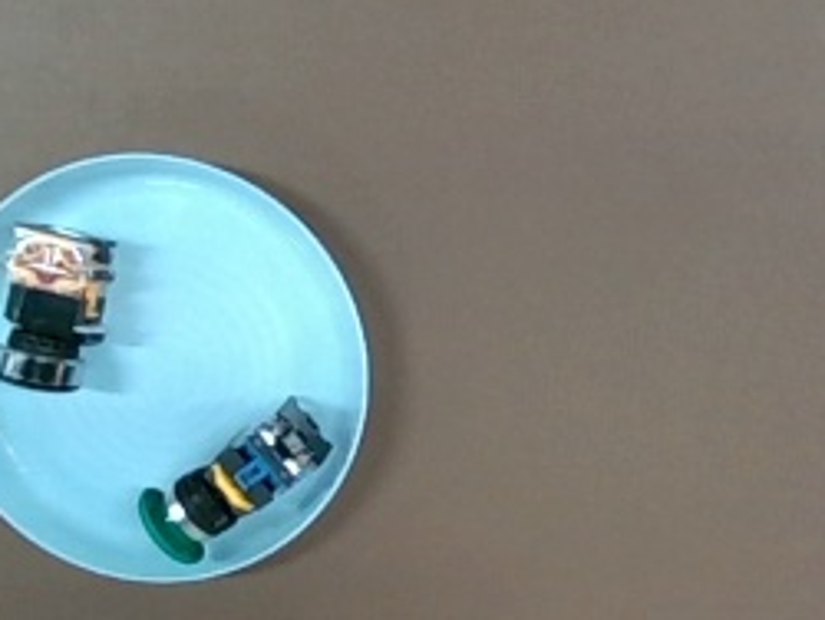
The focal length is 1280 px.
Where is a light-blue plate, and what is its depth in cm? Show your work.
Location: (232, 324)
Opposite edges: (150, 156), (150, 582)
Span in the image = 582 − 156 = 426 px
True span ≈ 18.2 cm
Distance = focal length × true span / span in the image = 1280 × 18.2 / 426 = 54.7 cm
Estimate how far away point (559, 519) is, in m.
0.573
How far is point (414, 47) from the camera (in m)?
0.538
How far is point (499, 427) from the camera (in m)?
0.566
